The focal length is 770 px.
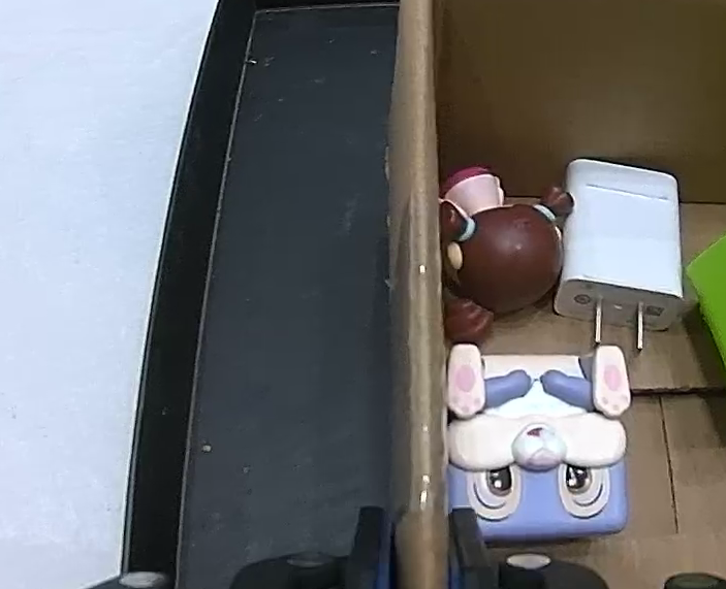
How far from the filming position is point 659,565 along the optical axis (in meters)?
0.18

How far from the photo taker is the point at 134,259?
25.7 cm

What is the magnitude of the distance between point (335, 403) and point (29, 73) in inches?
8.20

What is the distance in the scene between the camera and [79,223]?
0.27 metres

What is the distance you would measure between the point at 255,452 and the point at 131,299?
0.234 feet

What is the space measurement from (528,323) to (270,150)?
0.11 metres

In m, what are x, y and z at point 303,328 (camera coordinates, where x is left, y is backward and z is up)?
(0.018, -0.235, -0.010)

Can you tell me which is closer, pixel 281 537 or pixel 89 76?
pixel 281 537

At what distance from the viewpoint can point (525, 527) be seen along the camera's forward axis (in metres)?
0.17

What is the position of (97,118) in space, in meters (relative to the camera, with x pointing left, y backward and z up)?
(0.107, -0.291, 0.071)

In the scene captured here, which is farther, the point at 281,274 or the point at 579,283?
the point at 281,274

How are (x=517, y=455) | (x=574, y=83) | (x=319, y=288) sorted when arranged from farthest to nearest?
(x=319, y=288), (x=574, y=83), (x=517, y=455)

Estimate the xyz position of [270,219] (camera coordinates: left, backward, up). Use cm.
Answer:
(3.1, -25.5, 2.5)

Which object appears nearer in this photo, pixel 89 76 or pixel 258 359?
pixel 258 359

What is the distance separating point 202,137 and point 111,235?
0.164ft

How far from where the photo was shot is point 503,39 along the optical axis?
0.19 meters

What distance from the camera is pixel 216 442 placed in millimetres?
219

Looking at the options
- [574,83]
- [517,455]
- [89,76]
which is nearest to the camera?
[517,455]

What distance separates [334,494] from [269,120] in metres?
0.14

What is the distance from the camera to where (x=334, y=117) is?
0.28m

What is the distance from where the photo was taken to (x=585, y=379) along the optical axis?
0.18m

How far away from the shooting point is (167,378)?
21.1 centimetres
